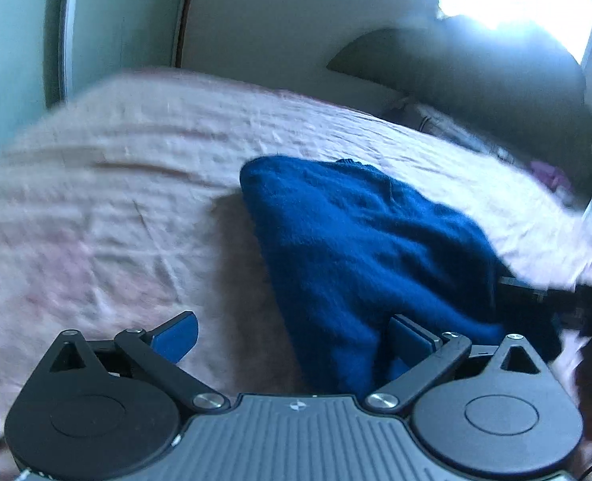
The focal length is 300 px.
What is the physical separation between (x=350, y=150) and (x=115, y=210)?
31.7 cm

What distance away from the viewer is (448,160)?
1.710 feet

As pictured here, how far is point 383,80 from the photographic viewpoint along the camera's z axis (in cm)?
123.5

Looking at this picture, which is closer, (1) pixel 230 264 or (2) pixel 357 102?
(1) pixel 230 264

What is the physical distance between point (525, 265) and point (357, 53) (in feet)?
4.101

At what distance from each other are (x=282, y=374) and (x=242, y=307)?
4.9 centimetres

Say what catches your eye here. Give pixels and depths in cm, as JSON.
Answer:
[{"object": "dark headboard", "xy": [480, 78], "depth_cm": 112.9}, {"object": "dark blue knitted garment", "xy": [360, 249], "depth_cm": 17.6}, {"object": "pillow", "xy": [460, 133], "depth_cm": 87.5}, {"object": "pink bedsheet", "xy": [102, 225], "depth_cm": 19.3}]

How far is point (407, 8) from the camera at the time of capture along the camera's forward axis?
0.984 metres

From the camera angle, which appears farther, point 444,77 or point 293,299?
point 444,77

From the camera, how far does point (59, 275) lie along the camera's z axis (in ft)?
0.496

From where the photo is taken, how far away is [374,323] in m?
0.145

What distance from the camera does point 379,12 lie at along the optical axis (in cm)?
102.2

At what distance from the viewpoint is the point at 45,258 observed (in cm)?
15.4

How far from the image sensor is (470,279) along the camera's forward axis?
0.170m

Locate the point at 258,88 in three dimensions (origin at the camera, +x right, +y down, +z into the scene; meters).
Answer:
(-0.078, -0.313, 0.551)

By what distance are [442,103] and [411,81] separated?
0.666 ft

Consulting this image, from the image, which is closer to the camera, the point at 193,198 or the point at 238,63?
the point at 193,198

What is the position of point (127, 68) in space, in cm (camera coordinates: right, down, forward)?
(-64.2, -65.7, 85.0)
